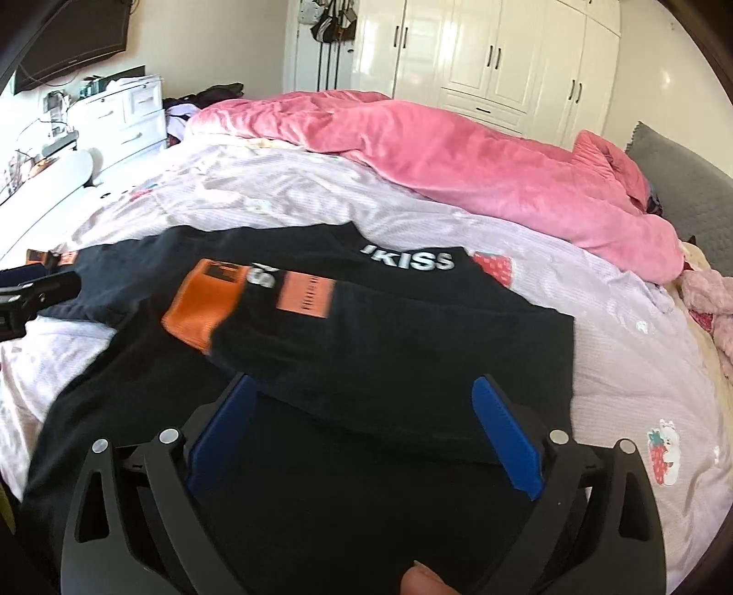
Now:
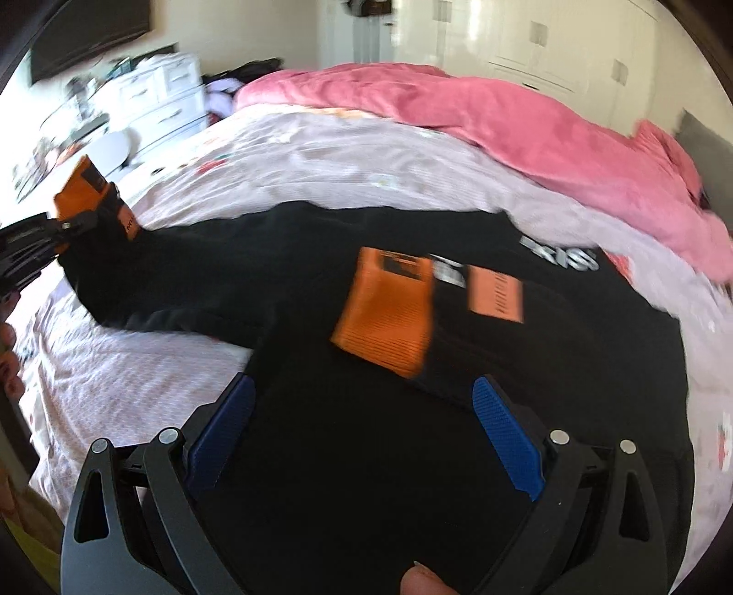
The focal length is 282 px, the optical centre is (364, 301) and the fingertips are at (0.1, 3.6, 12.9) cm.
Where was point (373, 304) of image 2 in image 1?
[190, 300]
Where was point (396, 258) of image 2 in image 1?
[222, 266]
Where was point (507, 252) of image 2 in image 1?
[344, 259]
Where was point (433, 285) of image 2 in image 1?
[243, 286]
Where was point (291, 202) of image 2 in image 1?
[178, 226]
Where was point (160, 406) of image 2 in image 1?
[68, 368]
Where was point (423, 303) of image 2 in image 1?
[230, 300]
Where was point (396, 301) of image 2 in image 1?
[208, 298]
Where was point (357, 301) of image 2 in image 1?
[180, 298]
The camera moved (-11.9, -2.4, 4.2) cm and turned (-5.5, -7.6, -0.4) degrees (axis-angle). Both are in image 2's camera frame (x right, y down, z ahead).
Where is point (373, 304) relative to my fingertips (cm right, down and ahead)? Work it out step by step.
Match in image 1: (190, 300)
Lens distortion: too large to triangulate
Depth by eye ≈ 17.0 cm
Right of the camera = (x - centre x) · depth / focal length = (373 - 364) · 17.0 / 282 = 0.5 cm
Down from the camera = (y - centre y) · depth / focal length = (304 - 301) · 17.0 / 282 = 0.2 cm
From the fingertips = (right, down, depth) - fingertips = (0.5, 0.2, 17.0) - (0.1, 3.6, 12.9) = (0.4, -3.4, 4.1) cm
Between the fingers? no
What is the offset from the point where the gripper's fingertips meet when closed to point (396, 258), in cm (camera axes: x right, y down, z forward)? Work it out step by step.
Match in image 1: (222, 266)
Lens distortion: too large to triangulate
Depth by eye ≈ 19.8 cm
Right of the camera = (x - centre x) · depth / focal length = (396 - 364) · 19.8 / 282 = 2.2 cm
Down from the camera = (y - centre y) · depth / focal length = (258 - 301) · 19.8 / 282 = -3.0 cm
From the fingertips = (right, down, depth) - fingertips = (2.2, -3.0, 19.8) - (0.1, 3.6, 12.9) = (2.1, -6.6, 6.9) cm
Between the fingers? no
